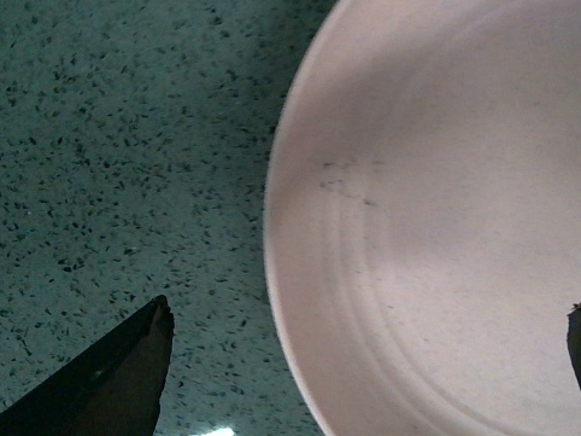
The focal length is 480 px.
how far do the fingers have to go forward to get to the pale cream-pink plate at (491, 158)
2.9 inches along the approach axis.
How far must I translate sideways so my jaws align with the pale cream-pink plate?
1.9 inches right, roughly.
